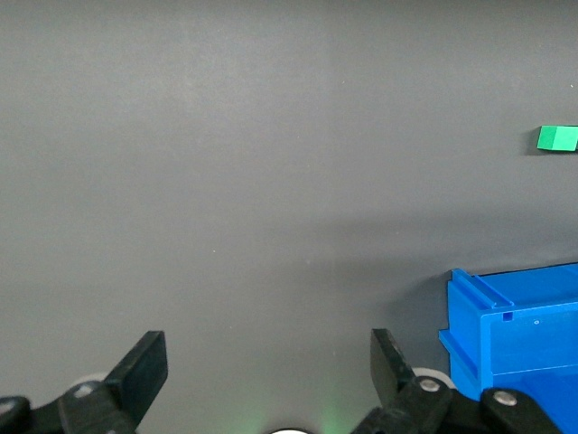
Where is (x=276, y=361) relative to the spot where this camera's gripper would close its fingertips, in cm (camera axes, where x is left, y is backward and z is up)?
(1.7, -47.4, -19.4)

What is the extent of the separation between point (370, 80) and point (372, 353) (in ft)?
1.558

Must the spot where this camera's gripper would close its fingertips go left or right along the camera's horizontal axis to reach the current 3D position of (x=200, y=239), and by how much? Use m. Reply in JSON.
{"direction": "left", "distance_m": 0.143}

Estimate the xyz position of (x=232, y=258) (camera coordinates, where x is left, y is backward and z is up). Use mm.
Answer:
(100, -593, -63)

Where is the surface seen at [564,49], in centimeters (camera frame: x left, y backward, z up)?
(-40.8, -52.2, 25.7)

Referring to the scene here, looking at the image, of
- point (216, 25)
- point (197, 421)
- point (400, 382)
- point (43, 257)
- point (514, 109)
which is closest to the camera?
point (400, 382)

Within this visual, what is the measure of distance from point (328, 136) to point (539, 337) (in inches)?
20.62

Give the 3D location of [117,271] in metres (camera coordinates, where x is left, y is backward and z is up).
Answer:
(0.298, -0.597, -0.087)

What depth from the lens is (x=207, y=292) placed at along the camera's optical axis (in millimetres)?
607

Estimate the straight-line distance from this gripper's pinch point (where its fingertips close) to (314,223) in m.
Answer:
0.423

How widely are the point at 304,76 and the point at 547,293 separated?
48.4 cm

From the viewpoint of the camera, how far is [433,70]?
0.528m

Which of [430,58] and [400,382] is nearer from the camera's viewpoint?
[400,382]

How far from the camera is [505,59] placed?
20.66 inches

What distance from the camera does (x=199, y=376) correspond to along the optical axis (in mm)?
644

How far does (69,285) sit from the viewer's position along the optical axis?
60.1 cm

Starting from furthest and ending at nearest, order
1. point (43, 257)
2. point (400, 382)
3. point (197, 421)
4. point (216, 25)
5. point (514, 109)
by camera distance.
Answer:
point (197, 421) > point (43, 257) > point (514, 109) > point (216, 25) > point (400, 382)

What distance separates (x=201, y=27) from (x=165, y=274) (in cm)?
39.4

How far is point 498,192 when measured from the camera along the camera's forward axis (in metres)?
0.571

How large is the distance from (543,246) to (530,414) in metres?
0.623

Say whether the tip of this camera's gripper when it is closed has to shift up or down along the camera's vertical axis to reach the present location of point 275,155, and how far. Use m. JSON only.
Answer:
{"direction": "up", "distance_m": 0.166}

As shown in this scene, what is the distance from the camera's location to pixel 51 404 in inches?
4.30

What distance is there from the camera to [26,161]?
1.812 ft

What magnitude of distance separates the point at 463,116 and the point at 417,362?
0.436 meters

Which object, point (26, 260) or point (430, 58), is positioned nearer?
point (430, 58)

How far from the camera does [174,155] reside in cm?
55.3

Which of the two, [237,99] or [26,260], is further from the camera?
[26,260]
